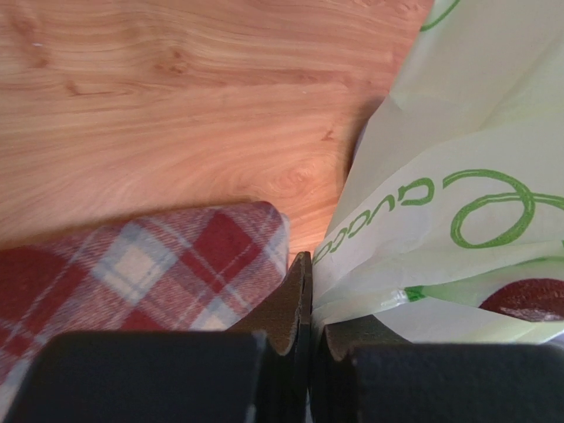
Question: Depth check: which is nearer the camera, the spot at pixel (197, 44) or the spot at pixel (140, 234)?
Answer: The spot at pixel (140, 234).

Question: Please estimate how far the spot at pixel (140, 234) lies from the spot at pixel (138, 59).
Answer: 11.6 cm.

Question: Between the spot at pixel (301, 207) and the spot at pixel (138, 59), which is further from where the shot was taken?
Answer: The spot at pixel (301, 207).

